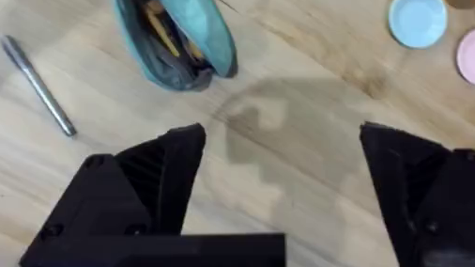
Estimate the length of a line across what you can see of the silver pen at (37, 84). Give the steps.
Real size: about 14.2 cm
Edges: (4, 37), (73, 135)
Size in the image = sqrt((73 - 4)^2 + (135 - 37)^2) = 120 px
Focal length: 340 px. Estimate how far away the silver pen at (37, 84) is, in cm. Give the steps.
Depth = focal length * real size / size in the image = 340 * 14.2 / 120 = 40.2 cm
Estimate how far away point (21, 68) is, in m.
0.42
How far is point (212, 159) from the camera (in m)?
0.45
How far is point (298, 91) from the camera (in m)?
0.46
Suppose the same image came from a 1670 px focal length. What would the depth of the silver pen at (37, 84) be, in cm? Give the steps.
Depth = focal length * real size / size in the image = 1670 * 14.2 / 120 = 197.6 cm
